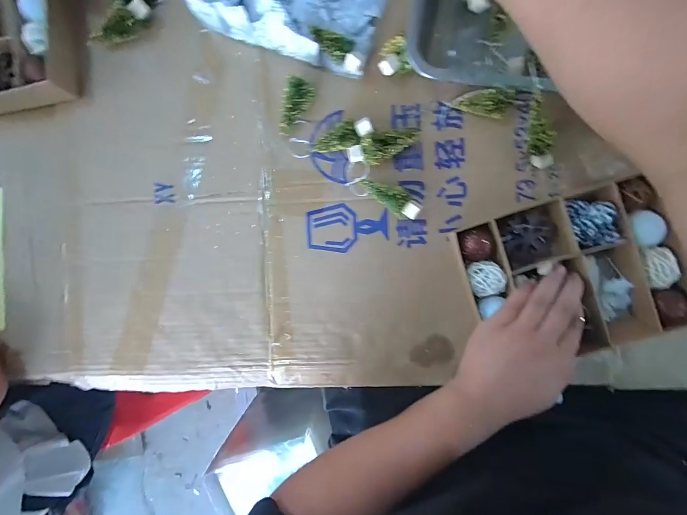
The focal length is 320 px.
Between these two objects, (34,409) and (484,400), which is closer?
(484,400)

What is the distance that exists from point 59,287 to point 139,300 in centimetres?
11.7

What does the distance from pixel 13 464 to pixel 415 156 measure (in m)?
0.726

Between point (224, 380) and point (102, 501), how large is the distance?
50.49 inches

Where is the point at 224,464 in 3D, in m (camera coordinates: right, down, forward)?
(-0.228, 0.396, 0.620)

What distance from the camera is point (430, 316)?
39.3 cm

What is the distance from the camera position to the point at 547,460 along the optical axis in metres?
0.287

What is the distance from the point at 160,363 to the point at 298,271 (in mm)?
216

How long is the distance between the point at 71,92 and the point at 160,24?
0.453ft

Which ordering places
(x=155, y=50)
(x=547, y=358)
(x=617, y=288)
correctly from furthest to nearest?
1. (x=155, y=50)
2. (x=617, y=288)
3. (x=547, y=358)

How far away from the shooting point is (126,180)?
406mm

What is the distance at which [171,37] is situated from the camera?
0.397 metres

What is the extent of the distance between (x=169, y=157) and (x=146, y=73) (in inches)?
4.13

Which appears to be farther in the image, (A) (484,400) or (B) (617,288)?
(B) (617,288)

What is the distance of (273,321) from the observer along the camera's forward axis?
404 millimetres

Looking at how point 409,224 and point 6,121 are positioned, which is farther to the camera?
point 6,121

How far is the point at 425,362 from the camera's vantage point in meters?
0.389

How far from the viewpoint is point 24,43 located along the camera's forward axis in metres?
0.373

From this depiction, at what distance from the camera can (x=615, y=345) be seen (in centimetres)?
37.6

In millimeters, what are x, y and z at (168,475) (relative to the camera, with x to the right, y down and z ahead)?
(-634, 792, 1179)

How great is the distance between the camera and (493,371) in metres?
0.311

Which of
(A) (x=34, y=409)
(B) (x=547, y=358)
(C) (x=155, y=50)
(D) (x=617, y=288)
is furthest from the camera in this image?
(A) (x=34, y=409)

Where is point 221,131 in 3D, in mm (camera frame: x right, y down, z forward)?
(-151, -156, 402)
